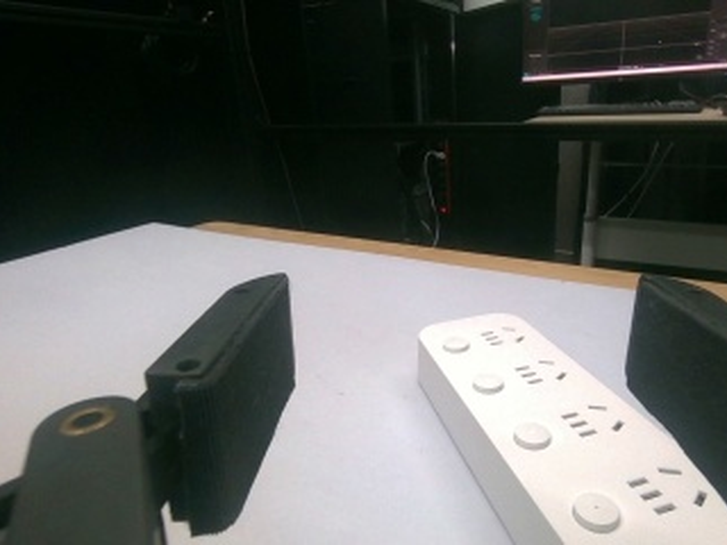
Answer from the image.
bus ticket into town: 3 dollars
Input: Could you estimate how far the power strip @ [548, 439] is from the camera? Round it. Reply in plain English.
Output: Judging by eye, the power strip @ [548, 439] is 0.2 meters from the camera.
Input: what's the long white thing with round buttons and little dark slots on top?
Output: it's a power strip.
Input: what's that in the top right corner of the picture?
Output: it's a computer monitor with its screen lit up.
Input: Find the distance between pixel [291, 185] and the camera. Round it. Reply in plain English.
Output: Pixel [291, 185] has a depth from the camera of 1.8 meters.
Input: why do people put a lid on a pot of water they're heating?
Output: it traps the heat so the water boils faster.
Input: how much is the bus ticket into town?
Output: 3 dollars
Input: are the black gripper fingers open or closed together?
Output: they're open, with a wide gap between them.
